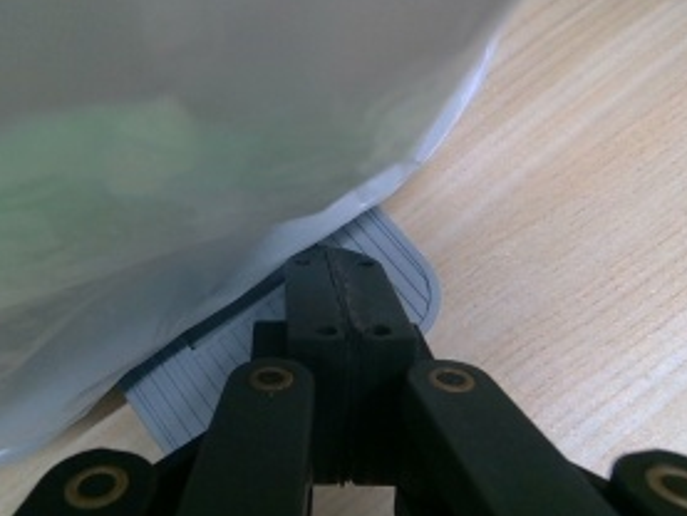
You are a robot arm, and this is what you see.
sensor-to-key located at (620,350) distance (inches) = No key visible
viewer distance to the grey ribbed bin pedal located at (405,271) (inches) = 5.0
